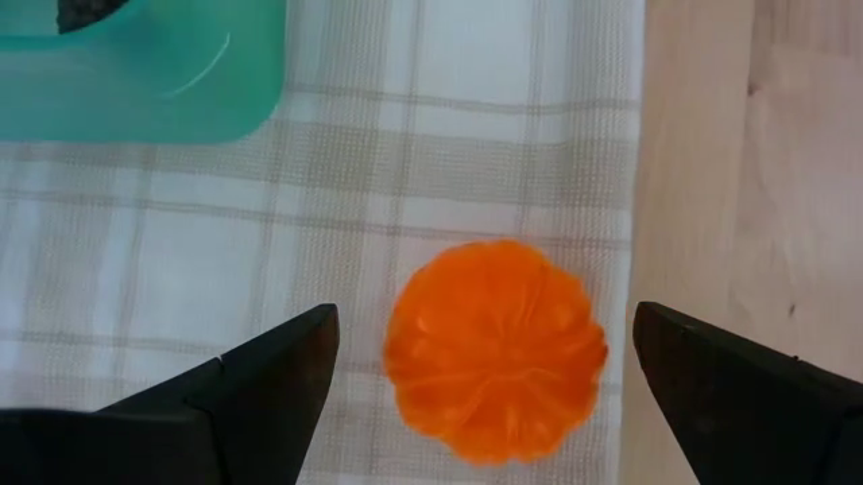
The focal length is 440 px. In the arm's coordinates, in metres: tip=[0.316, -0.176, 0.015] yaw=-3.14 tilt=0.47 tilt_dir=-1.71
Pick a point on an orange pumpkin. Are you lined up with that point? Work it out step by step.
Orange pumpkin: at (495, 346)
Going straight down, the gripper lands at: (475, 323)
Gap right in the picture ≈ 0.001 m
Gap up in the picture ≈ -0.004 m
Picture right, in the arm's axes = (cos(yaw), sin(yaw)) = (cos(-3.14), sin(-3.14)) = (-1.000, -0.002)
Picture up, in the arm's axes = (-sin(yaw), cos(yaw)) = (0.002, -1.000)
Move = gap right × picture right + gap up × picture up = 0.001 × (-1.000, -0.002) + (-0.004) × (0.002, -1.000) = (-0.001, 0.004) m
New position = tip + move = (0.316, -0.176) + (-0.001, 0.004) = (0.315, -0.172) m
Length of the move = √((-0.001)² + 0.004²) = 0.004 m
Lined up (within 0.02 m)? 0.004 < 0.02, so yes
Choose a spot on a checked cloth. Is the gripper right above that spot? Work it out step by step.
Checked cloth: at (177, 270)
Going straight down, the gripper lands at: (475, 323)
Gap right in the picture ≈ -0.082 m
Gap up in the picture ≈ 0.014 m
Picture right, in the arm's axes = (cos(yaw), sin(yaw)) = (cos(-3.14), sin(-3.14)) = (-1.000, -0.002)
Picture up, in the arm's axes = (-sin(yaw), cos(yaw)) = (0.002, -1.000)
Move = gap right × picture right + gap up × picture up = -0.082 × (-1.000, -0.002) + 0.014 × (0.002, -1.000) = (0.082, -0.014) m
New position = tip + move = (0.316, -0.176) + (0.082, -0.014) = (0.398, -0.190) m
Length of the move = √(0.082² + (-0.014)²) = 0.083 m
Lined up (within 0.02 m)? 0.083 ≥ 0.02, so no
